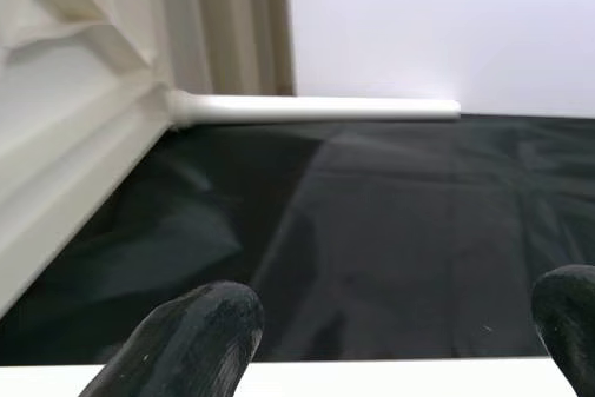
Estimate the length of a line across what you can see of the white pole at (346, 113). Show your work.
Real size ≈ 35.7 cm
Edges: (169, 107), (458, 118)
Apparent size = √((458 − 169)² + (118 − 107)²) = 289 px
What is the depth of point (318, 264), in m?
0.349
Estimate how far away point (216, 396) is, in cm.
7.9
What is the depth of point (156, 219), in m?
0.399
